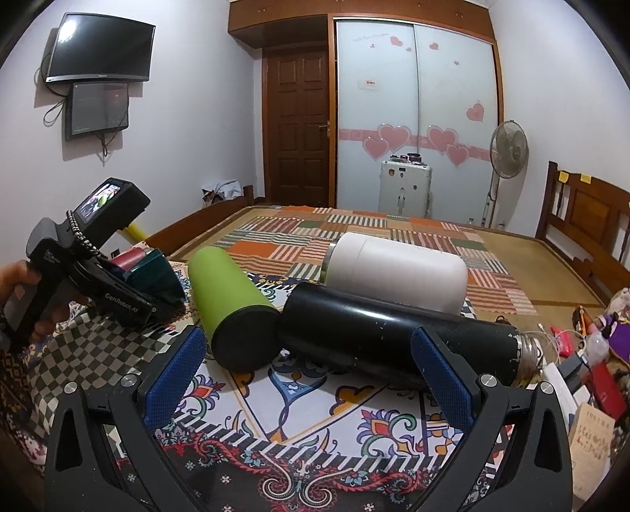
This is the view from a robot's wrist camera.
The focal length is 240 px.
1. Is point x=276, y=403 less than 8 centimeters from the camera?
No
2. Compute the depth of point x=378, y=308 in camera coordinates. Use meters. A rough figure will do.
0.17 meters
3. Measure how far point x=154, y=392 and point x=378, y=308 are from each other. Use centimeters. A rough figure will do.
15 centimeters
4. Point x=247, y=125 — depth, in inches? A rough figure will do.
93 inches
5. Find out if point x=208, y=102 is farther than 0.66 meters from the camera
Yes
